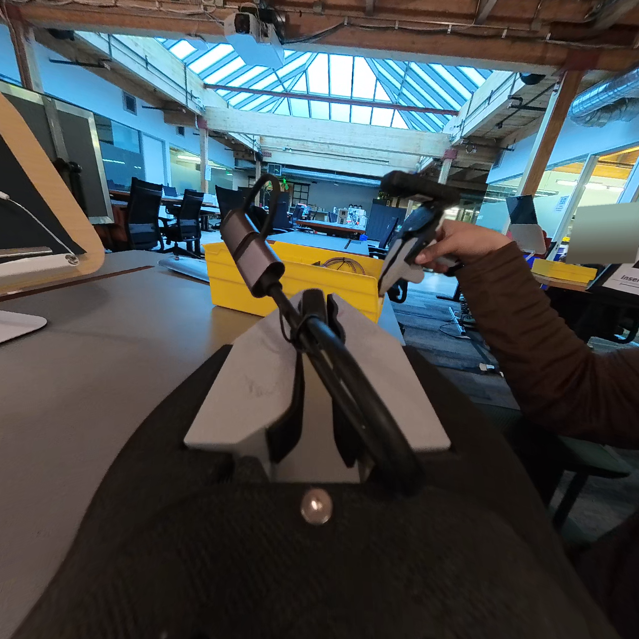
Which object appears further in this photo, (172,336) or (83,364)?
(172,336)

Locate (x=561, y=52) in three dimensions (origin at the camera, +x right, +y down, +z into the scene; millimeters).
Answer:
(2807, -3097, 3109)

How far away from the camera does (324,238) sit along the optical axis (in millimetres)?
2463

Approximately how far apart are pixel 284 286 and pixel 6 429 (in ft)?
1.001

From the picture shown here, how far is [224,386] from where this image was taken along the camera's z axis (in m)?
0.079

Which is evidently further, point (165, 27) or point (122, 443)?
point (165, 27)

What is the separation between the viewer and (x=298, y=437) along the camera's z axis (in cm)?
7.9

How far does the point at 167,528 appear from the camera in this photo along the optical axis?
0.154 feet

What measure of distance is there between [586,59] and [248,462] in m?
5.289

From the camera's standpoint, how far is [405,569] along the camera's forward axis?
0.043 meters

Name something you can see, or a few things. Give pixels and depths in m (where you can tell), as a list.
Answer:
- wood-edged stand (52, 193): 0.319 m
- grey USB hub (249, 249): 0.113 m
- brown sleeve (535, 328): 0.362 m
- yellow bin (242, 276)
- grey desk (104, 345): 0.309 m

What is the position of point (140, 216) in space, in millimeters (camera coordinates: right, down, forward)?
(-1654, -951, 2484)

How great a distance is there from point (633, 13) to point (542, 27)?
81.7 cm

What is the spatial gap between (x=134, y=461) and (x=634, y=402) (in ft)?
1.549

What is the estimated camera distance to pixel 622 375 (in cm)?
31.8

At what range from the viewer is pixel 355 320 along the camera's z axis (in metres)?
0.108

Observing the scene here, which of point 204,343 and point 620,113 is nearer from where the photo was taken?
point 204,343

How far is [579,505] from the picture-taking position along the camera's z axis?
1.090 metres
